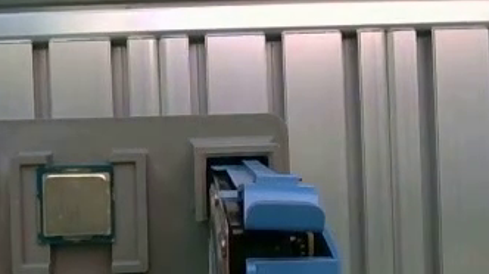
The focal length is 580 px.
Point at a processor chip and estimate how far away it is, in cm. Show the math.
Location: (75, 193)
Endpoints: (75, 167), (75, 240)
Size in pixels = 240 - 167 = 73 px
Real size: about 3.5 cm
Distance = focal length * real size / size in pixels = 580 * 3.5 / 73 = 27.8 cm
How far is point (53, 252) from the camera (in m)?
0.285
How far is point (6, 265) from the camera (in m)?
0.285
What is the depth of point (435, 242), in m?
0.305
